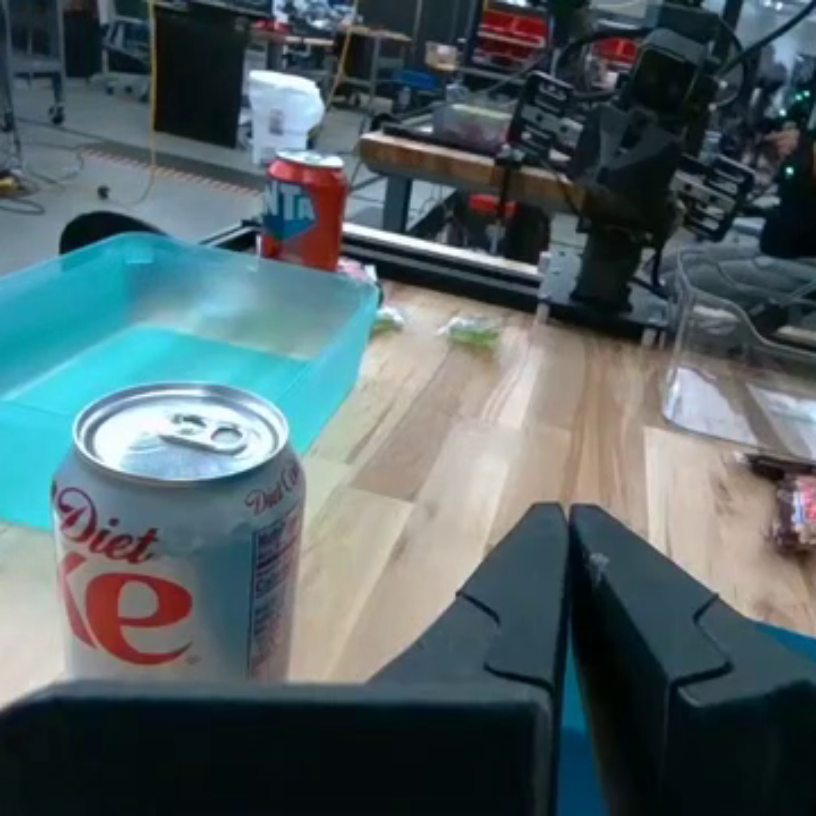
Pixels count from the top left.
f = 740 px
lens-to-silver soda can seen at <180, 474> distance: 18.0 centimeters
